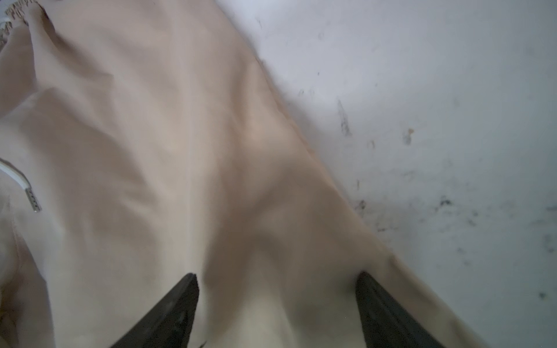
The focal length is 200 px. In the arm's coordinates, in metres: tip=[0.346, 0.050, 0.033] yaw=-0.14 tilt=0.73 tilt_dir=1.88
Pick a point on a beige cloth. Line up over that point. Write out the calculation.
Beige cloth: at (151, 139)
Where the gripper would land: (286, 271)
Offset right in the picture ≈ -0.087 m
Offset up in the picture ≈ 0.076 m
Picture right, in the arm's axes = (cos(yaw), sin(yaw)) = (cos(-0.14), sin(-0.14)) = (0.990, -0.140)
Picture up, in the arm's axes = (-sin(yaw), cos(yaw)) = (0.140, 0.990)
Move = offset right * picture right + offset up * picture up = -0.087 * (0.990, -0.140) + 0.076 * (0.140, 0.990) = (-0.075, 0.087) m
Target = tip + move = (0.346, 0.050) + (-0.075, 0.087) = (0.271, 0.137) m
Distance to move = sqrt((-0.075)^2 + 0.087^2) = 0.115 m
Lined up before moving (within 0.02 m)? 0.115 >= 0.02, so no
